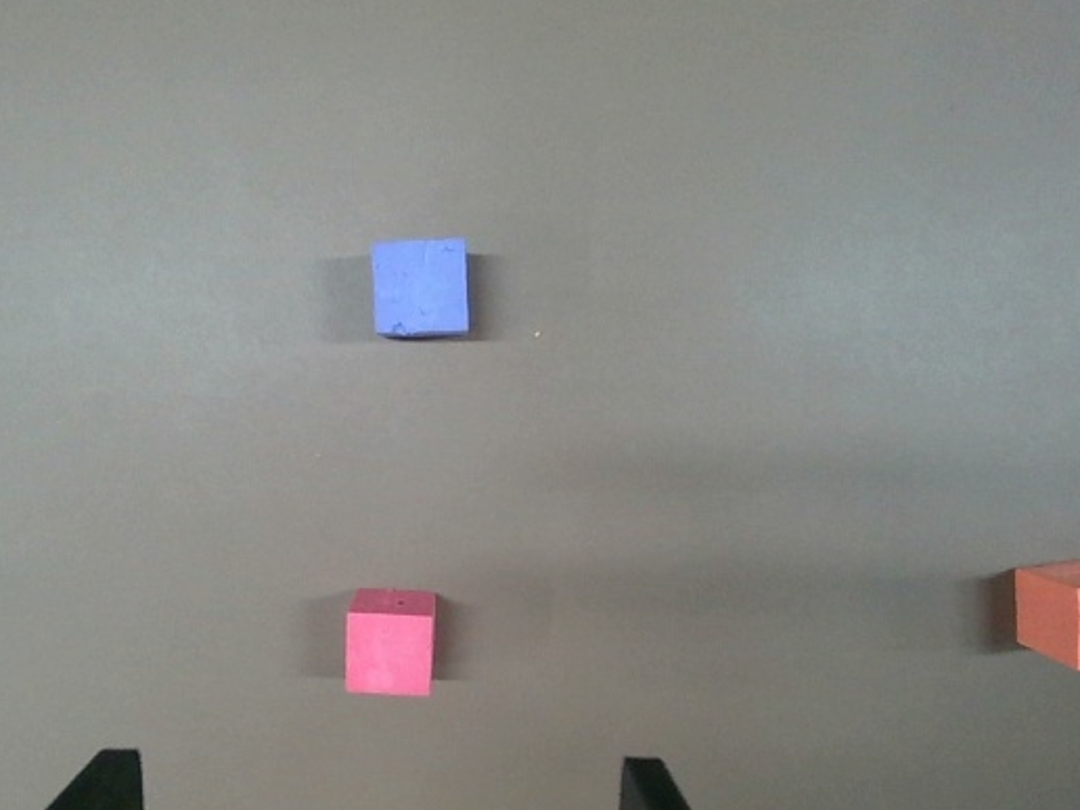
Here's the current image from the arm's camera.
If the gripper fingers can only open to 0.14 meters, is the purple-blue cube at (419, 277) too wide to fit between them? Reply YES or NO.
NO.
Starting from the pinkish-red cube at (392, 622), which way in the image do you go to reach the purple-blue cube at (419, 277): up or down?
up
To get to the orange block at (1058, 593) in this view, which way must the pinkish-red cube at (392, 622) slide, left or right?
right
